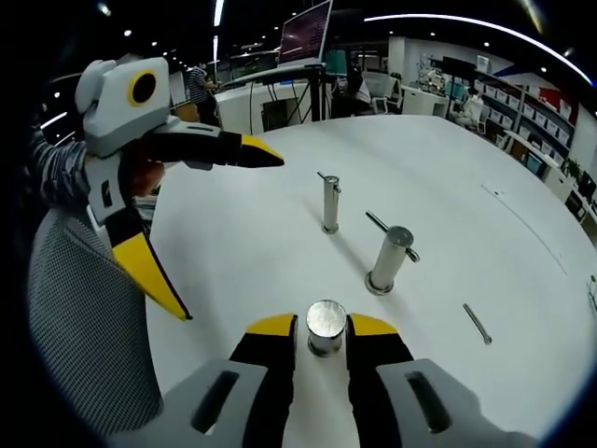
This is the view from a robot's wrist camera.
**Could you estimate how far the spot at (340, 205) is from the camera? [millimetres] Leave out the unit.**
244

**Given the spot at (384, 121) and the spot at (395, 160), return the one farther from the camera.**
spot at (384, 121)

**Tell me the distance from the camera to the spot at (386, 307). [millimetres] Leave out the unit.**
149

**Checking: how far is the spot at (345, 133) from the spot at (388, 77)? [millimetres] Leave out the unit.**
2391

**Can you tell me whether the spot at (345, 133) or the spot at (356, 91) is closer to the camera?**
spot at (345, 133)

